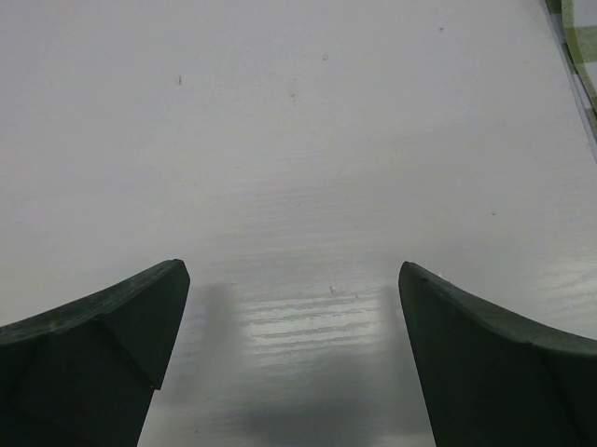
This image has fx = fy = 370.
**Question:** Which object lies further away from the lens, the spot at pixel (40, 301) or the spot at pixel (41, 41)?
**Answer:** spot at pixel (41, 41)

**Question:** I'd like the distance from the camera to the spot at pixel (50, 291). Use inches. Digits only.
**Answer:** 7.2

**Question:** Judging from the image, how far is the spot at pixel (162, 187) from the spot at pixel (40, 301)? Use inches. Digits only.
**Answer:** 3.3

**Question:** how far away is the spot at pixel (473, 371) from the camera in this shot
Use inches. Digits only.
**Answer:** 3.3

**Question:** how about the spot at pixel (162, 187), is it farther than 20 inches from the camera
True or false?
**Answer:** False.

